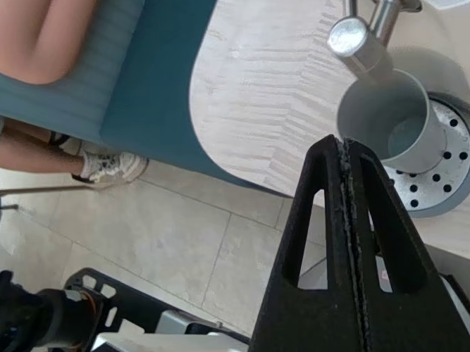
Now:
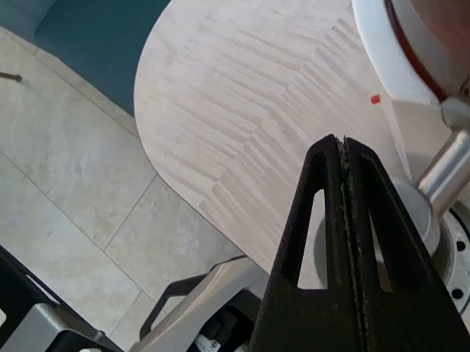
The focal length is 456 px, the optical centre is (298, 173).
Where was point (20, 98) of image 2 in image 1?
[97, 202]
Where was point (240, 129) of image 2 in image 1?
[276, 116]
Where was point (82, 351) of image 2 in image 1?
[208, 333]
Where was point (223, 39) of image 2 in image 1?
[245, 60]
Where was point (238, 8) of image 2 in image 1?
[249, 35]
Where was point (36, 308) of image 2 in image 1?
[164, 314]
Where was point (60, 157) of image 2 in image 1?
[143, 239]
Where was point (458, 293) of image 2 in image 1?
[464, 156]
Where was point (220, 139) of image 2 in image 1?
[264, 129]
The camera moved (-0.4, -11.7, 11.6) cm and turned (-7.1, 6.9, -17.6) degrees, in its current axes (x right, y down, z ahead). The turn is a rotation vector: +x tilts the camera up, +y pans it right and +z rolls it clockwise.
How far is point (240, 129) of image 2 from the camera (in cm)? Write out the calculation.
Same point in image 1: (276, 116)
Lens distortion: small
With the camera's turn undone = (276, 116) rotated by (7.1, -6.9, 17.6) degrees = (248, 45)
Parallax in y = 45 - 129 = -84 px
Pixels from centre = 45 - 173 = -128 px
Depth = (focal length * move down - pixels from centre * move ahead) / parallax = (456 * (-11.7) - (-128) * 11.6) / (-84) = (-5335.2 - (-1484.8)) / (-84) = -3850.4 / (-84) = 45.8 cm
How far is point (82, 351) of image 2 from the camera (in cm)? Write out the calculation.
Same point in image 1: (208, 333)
Lens distortion: small
With the camera's turn undone = (208, 333) rotated by (7.1, -6.9, 17.6) degrees = (117, 235)
Parallax in y = 235 - 351 = -116 px
Pixels from centre = 235 - 173 = 62 px
Depth = (focal length * move down - pixels from centre * move ahead) / parallax = (456 * (-11.7) - 62 * 11.6) / (-116) = (-5335.2 - 719.2) / (-116) = -6054.4 / (-116) = 52.2 cm
